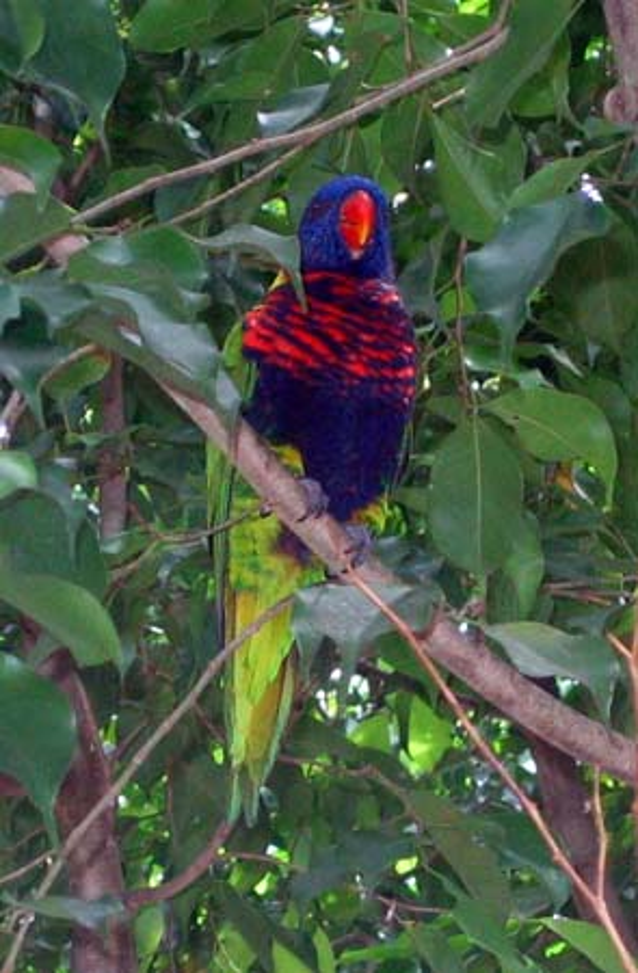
Seen from the camera, the rainbow lorikeet seen at [316, 435] lies at a depth of 131 cm.
The span of the rainbow lorikeet seen at [316, 435] from edge to edge is 7 cm.
The real-world length of the rainbow lorikeet seen at [316, 435] comes to approximately 30 cm.
